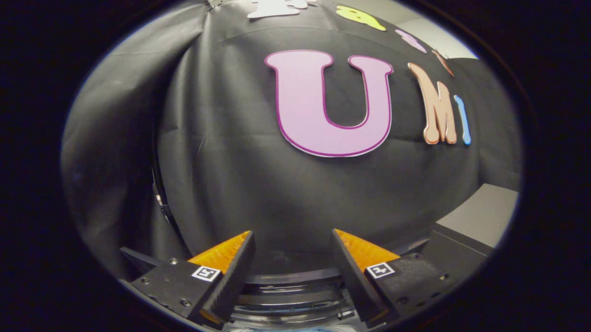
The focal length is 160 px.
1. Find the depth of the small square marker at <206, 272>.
6 cm
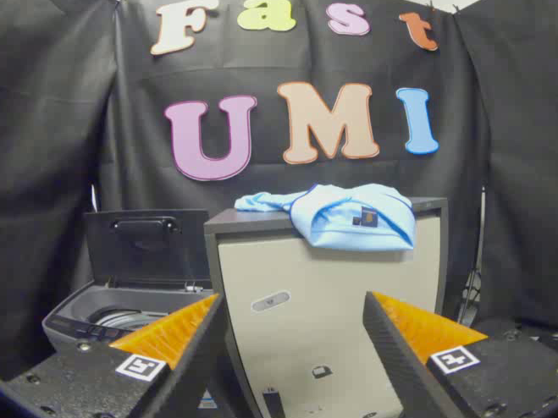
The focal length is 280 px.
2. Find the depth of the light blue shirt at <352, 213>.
35 cm
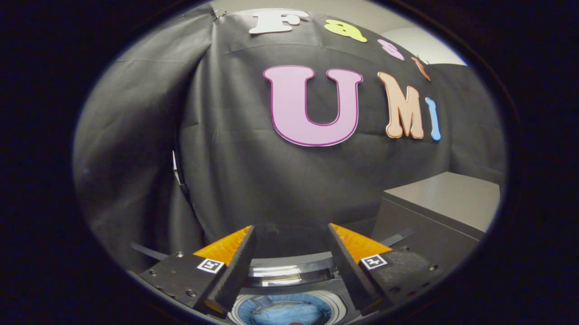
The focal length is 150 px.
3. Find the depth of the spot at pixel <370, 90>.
39 cm
